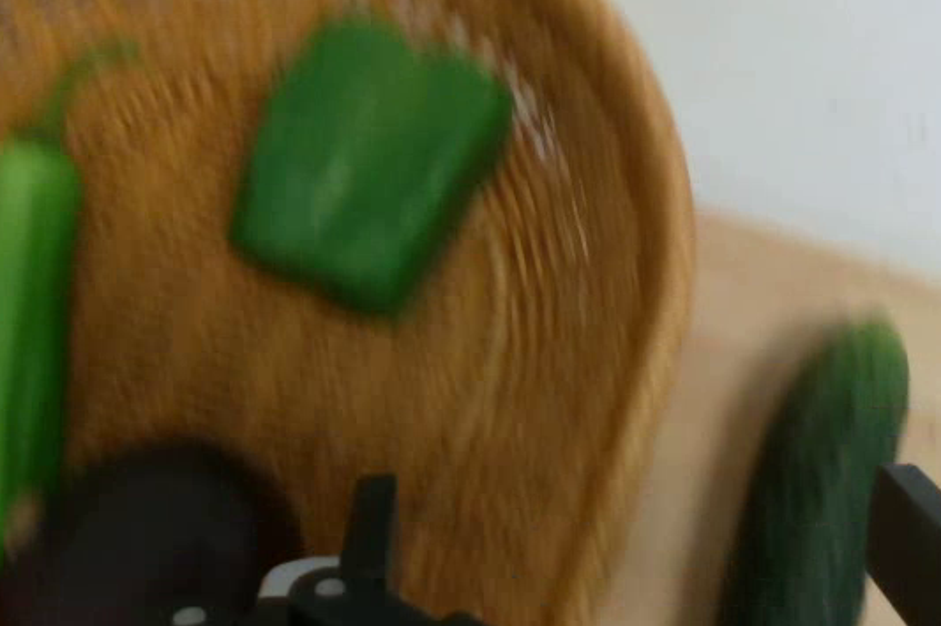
Q: Set the gripper width for the bell pepper: how wide is it?
A: approx. 2.5 inches
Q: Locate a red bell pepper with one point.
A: not visible
Q: At which pixel can you see a purple vegetable, and how far away, in inches?
A: (x=119, y=575), 9.9 inches
